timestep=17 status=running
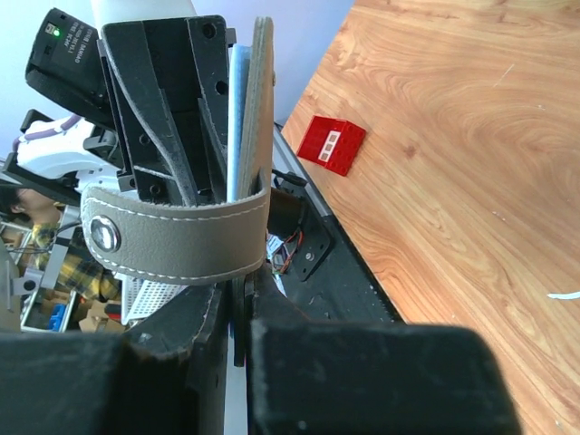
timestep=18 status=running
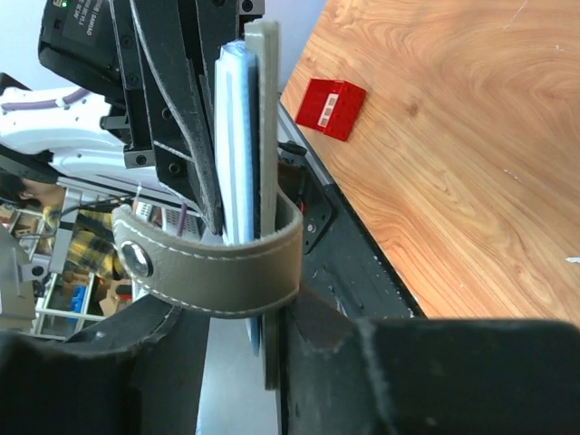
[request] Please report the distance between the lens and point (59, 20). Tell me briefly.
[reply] Close to 229 millimetres.
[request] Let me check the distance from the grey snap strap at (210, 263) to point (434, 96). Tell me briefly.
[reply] Best guess: 338 millimetres.
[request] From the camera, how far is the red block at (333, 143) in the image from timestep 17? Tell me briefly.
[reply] Depth: 497 millimetres.
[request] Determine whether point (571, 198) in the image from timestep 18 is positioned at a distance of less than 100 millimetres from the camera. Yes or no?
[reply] no
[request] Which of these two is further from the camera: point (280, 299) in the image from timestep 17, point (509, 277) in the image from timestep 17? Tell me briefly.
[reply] My answer is point (509, 277) in the image from timestep 17.
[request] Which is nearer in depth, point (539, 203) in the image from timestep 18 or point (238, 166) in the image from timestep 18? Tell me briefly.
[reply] Looks like point (238, 166) in the image from timestep 18.
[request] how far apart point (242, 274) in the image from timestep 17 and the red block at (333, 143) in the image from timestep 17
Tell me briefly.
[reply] It comes to 415 millimetres.
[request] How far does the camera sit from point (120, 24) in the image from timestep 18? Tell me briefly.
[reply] Approximately 188 millimetres.
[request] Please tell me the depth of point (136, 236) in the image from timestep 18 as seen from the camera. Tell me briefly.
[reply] Looks like 85 millimetres.
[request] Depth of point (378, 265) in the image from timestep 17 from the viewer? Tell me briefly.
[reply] 404 millimetres, roughly.
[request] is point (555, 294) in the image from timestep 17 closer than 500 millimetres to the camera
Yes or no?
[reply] yes
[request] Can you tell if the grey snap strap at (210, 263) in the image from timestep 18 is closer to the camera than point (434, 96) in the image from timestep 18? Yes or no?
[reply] yes
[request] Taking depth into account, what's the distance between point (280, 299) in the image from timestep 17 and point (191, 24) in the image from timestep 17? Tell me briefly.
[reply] Looks like 168 millimetres.
